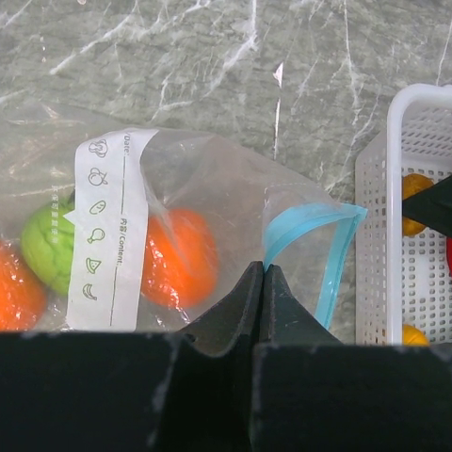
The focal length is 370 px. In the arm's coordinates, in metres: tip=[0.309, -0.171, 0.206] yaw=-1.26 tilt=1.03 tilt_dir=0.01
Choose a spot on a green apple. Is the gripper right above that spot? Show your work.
Green apple: at (48, 234)
Where the gripper would land: (191, 264)
Offset right in the picture ≈ -0.092 m
Offset up in the picture ≈ 0.018 m
Picture right, in the arm's axes = (cos(yaw), sin(yaw)) = (cos(-1.26), sin(-1.26)) = (0.306, -0.952)
Picture up, in the arm's axes = (-sin(yaw), cos(yaw)) = (0.952, 0.306)
Move = offset right * picture right + offset up * picture up = -0.092 * (0.306, -0.952) + 0.018 * (0.952, 0.306) = (-0.011, 0.093) m
Goal = tip + move = (0.309, -0.171) + (-0.011, 0.093) = (0.298, -0.078) m
Distance to move = sqrt((-0.011)^2 + 0.093^2) = 0.094 m
Lined up (within 0.02 m)? 0.094 >= 0.02, so no
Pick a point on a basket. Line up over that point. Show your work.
Basket: at (439, 126)
Where the gripper would land: (191, 264)
Offset right in the picture ≈ 0.232 m
Offset up in the picture ≈ 0.136 m
Picture right, in the arm's axes = (cos(yaw), sin(yaw)) = (cos(-1.26), sin(-1.26)) = (0.306, -0.952)
Picture up, in the arm's axes = (-sin(yaw), cos(yaw)) = (0.952, 0.306)
Move = offset right * picture right + offset up * picture up = 0.232 * (0.306, -0.952) + 0.136 * (0.952, 0.306) = (0.200, -0.179) m
Goal = tip + move = (0.309, -0.171) + (0.200, -0.179) = (0.509, -0.350) m
Distance to move = sqrt(0.200^2 + (-0.179)^2) = 0.268 m
Already lined up (within 0.02 m)? 0.268 >= 0.02, so no
